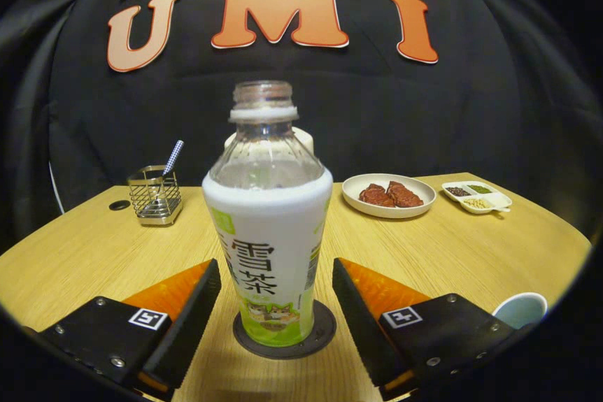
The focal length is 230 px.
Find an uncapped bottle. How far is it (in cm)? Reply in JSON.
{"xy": [268, 217], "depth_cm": 8.3}
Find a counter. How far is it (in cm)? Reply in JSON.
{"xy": [454, 252], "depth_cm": 22.9}
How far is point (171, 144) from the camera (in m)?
0.56
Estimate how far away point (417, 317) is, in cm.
6.2
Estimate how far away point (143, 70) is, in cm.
49.2
